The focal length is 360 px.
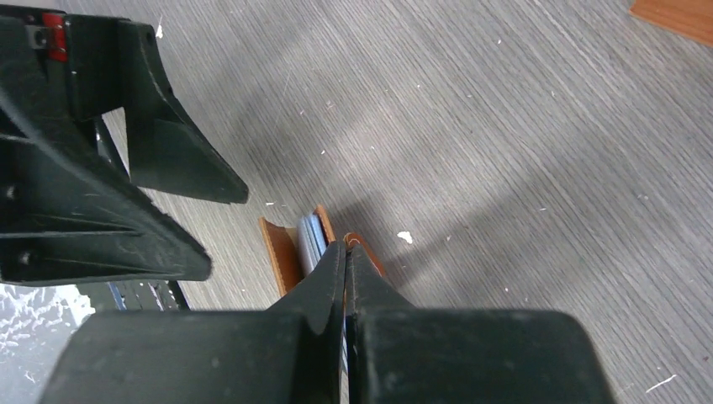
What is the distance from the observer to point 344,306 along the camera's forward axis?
8.3 cm

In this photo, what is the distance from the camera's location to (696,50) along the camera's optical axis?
18.2 cm

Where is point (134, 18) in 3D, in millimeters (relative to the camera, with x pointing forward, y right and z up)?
(328, -199, 172)

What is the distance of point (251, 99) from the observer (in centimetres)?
28.1

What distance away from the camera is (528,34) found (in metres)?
0.209

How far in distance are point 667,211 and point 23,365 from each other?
573 mm

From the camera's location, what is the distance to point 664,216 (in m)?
0.186

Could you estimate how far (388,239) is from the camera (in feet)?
0.789

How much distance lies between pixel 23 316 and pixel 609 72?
1.824 feet

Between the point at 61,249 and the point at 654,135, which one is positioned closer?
the point at 61,249

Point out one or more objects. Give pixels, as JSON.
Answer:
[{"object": "holder", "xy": [280, 253]}]

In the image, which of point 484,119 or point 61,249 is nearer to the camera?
point 61,249

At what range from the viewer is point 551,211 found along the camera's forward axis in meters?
0.205

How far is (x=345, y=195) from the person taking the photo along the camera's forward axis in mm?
251

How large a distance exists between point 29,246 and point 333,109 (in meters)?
0.181

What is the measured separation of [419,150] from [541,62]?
0.084m

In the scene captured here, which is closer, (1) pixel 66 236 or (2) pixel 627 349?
(1) pixel 66 236

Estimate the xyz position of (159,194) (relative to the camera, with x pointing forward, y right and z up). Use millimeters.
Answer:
(317, -169, 11)
